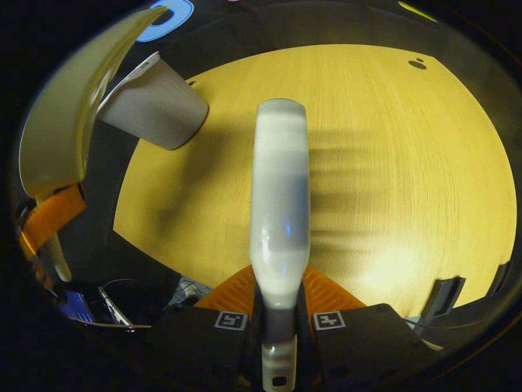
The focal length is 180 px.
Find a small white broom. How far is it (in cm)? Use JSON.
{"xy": [279, 191], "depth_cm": 9.8}
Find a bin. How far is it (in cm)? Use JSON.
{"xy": [157, 109], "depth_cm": 25.9}
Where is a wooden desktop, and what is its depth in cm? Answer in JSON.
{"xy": [391, 157], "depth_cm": 20.7}
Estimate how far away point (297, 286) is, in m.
0.095
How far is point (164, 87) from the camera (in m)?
0.238
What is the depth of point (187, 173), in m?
0.340
